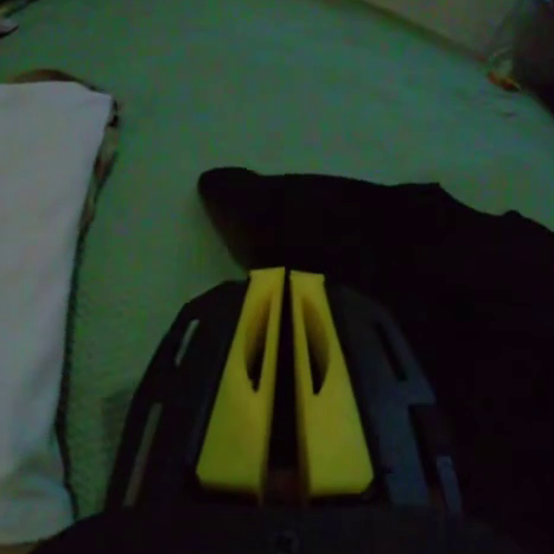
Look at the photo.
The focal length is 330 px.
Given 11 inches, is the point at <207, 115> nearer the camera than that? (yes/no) no
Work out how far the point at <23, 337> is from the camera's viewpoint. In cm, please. 20 centimetres.
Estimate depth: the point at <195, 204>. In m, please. Around 0.36 metres.
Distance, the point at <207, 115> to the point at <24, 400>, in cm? It's about 42 centimetres.
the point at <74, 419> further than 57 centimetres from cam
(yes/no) no
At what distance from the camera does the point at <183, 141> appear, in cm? Its depth is about 41 centimetres.
